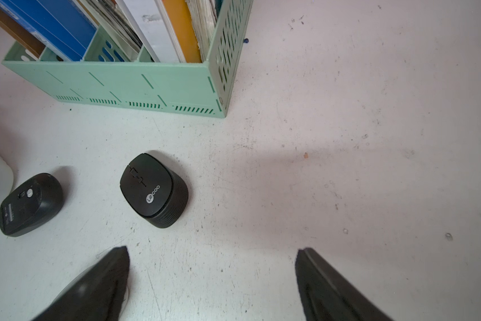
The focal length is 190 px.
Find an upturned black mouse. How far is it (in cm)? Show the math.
Pixel: (30, 205)
Opposite edges: (17, 187), (41, 224)
Span in pixels = sqrt((41 - 17)**2 + (224 - 187)**2) = 44 px
Real span ~ 6.1 cm
Depth = focal length * real span / span in pixels = 190 * 6.1 / 44 = 26.3 cm
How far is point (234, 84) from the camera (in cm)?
27.2
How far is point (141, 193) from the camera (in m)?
0.215
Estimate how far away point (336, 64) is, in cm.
24.5
